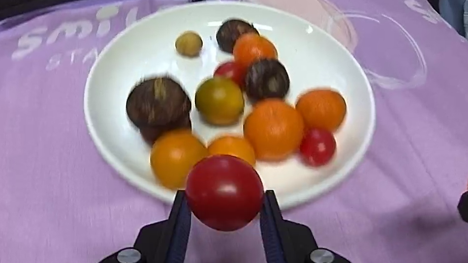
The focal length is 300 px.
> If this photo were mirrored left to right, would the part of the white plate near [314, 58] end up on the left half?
yes
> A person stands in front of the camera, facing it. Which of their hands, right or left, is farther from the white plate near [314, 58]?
right
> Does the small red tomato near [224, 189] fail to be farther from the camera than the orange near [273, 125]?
yes
